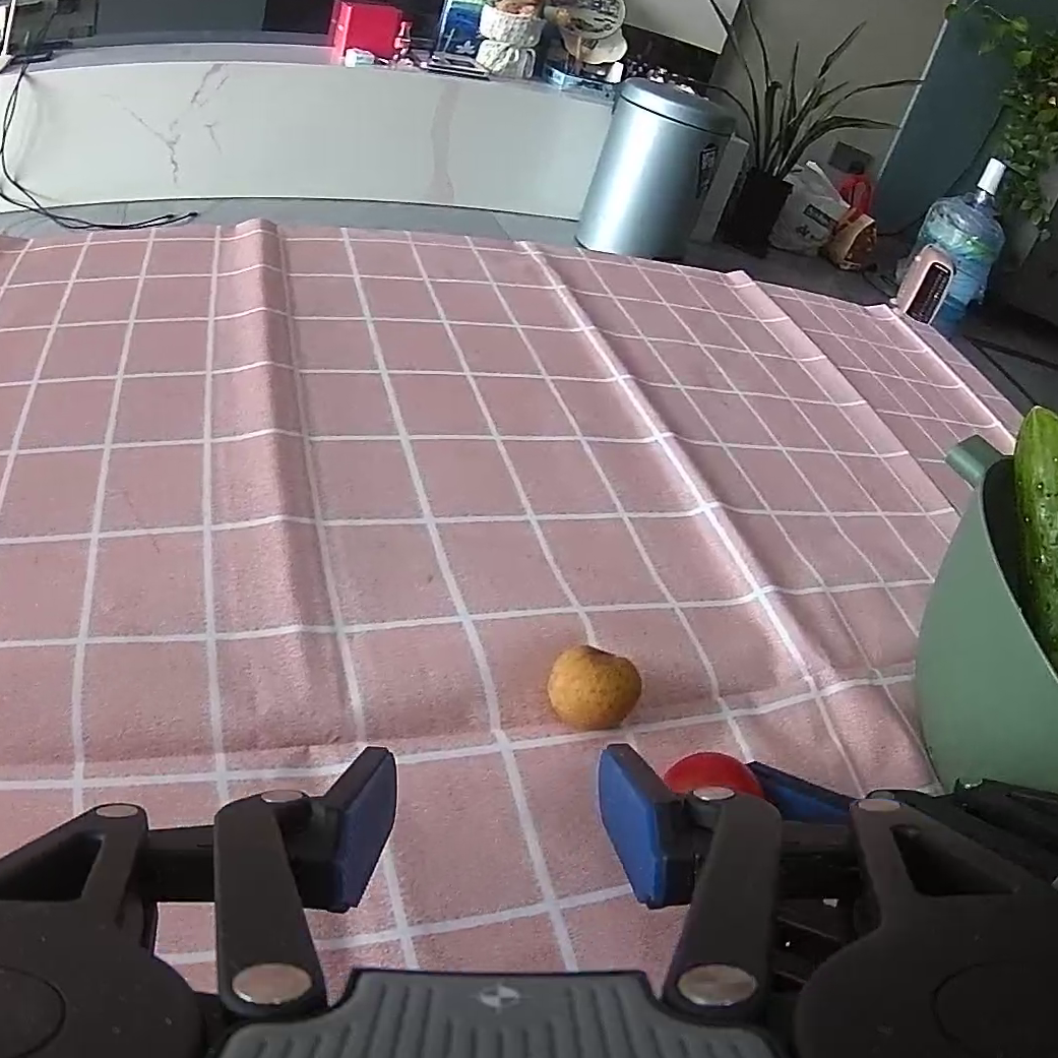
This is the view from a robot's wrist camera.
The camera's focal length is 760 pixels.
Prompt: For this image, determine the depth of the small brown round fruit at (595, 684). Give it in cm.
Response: 20.9 centimeters

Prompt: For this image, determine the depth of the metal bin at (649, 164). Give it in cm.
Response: 135.5 centimeters

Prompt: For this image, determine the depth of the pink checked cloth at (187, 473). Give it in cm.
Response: 25.3 centimeters

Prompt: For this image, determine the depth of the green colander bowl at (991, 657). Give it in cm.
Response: 19.2 centimeters

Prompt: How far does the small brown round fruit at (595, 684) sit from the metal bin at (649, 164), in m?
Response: 1.475 meters

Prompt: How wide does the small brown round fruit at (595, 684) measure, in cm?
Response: 2.7 centimeters

